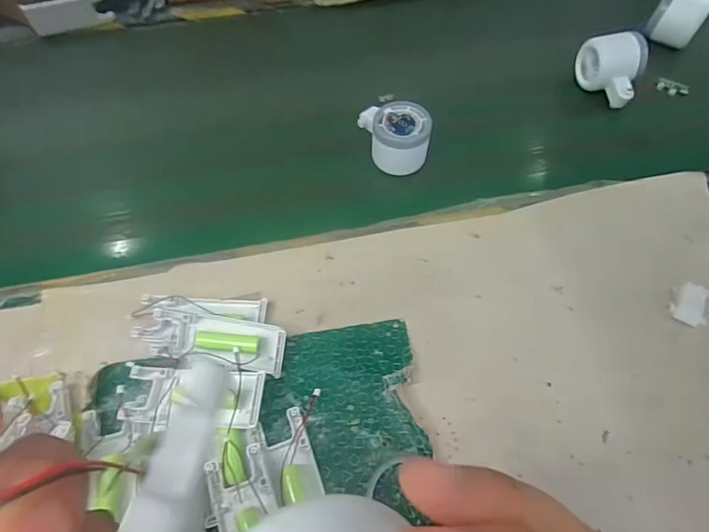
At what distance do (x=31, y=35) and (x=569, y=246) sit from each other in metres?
0.748

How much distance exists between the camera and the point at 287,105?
24.03 inches

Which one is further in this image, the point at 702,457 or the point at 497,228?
the point at 497,228

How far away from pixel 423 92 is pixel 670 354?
0.437 metres

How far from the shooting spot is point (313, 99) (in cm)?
61.6

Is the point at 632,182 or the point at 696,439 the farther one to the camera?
the point at 632,182

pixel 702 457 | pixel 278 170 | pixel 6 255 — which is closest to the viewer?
pixel 702 457

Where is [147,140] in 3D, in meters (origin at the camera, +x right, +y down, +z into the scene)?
(-0.262, -0.159, 0.554)

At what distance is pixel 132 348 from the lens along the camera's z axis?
1.143 ft

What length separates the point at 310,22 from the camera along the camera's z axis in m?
0.639

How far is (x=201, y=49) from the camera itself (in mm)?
612

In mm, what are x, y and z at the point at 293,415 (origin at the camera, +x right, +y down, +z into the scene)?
(-45, 110, 323)

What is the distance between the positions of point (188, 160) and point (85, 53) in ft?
0.716

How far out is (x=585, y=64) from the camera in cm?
53.1

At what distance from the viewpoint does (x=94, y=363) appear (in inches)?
13.88

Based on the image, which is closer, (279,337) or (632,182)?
(279,337)

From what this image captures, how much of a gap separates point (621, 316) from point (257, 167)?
45.3 cm

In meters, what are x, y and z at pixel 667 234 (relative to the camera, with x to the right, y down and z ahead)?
(0.295, -0.029, 0.417)

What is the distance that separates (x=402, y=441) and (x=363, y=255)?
16.3 cm

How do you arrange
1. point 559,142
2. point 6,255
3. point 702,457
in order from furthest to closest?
point 559,142, point 6,255, point 702,457

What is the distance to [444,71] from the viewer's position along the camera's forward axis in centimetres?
61.6

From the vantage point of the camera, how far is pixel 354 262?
40.1cm

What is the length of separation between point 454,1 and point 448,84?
0.494ft
